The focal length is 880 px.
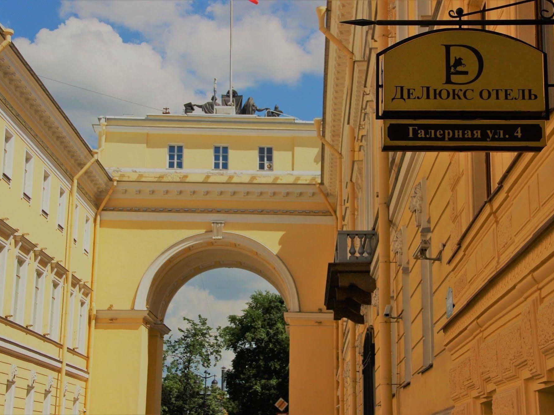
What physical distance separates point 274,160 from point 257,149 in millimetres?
771

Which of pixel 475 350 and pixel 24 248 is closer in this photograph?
pixel 475 350

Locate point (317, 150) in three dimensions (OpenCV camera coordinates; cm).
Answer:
(146, -206, 3186)

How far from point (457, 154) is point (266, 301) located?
52866 mm

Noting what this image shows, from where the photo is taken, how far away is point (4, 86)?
20661 mm

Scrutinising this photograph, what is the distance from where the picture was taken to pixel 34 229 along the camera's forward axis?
23.3 meters

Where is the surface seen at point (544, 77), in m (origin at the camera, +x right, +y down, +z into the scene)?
(1.29, -0.63, 4.22)

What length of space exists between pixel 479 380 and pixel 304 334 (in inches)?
938

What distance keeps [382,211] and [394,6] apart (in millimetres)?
2788

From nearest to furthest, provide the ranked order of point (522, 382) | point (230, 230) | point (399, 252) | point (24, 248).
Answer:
point (522, 382)
point (399, 252)
point (24, 248)
point (230, 230)

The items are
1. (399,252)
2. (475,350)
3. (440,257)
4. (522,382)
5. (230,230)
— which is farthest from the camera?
(230,230)

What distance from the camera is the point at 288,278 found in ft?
98.3

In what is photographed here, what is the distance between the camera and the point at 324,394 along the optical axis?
28.9 metres

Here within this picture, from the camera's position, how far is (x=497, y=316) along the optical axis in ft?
17.1

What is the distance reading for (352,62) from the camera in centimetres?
1707

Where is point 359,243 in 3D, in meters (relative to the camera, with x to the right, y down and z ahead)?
(1.91, 0.84, 20.30)

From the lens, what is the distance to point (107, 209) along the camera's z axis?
3009cm

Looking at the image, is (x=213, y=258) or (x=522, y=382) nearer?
(x=522, y=382)

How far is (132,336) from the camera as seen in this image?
2895cm

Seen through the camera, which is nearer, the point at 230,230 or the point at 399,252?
the point at 399,252

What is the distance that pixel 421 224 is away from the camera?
899cm

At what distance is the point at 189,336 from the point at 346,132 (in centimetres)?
2966

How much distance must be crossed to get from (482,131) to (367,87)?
9422 millimetres
